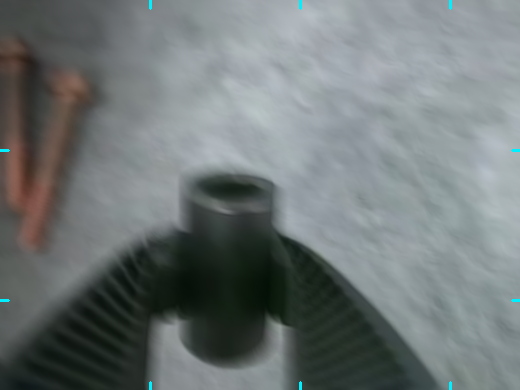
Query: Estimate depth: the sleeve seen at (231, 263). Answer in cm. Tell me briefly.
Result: 11.8 cm or so.
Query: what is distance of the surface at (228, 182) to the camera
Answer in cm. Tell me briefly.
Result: The surface at (228, 182) sits about 13.2 cm away.
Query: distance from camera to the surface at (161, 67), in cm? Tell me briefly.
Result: 24.8 cm.
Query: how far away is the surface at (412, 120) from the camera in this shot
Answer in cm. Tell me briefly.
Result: That's 22.9 cm.
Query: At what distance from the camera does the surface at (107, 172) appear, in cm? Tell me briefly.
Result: Roughly 24.0 cm from the viewpoint.
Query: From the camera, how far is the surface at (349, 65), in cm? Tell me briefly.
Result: It's 23.7 cm away.
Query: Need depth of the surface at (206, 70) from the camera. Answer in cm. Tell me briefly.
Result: 24.5 cm.
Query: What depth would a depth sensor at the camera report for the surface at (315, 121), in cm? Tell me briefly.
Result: Close to 23.4 cm.
